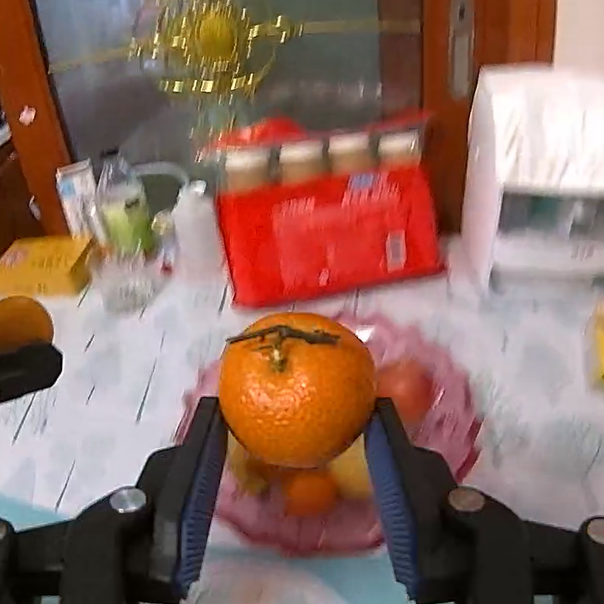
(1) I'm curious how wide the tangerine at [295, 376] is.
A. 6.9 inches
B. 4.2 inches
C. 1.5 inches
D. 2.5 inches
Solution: C.
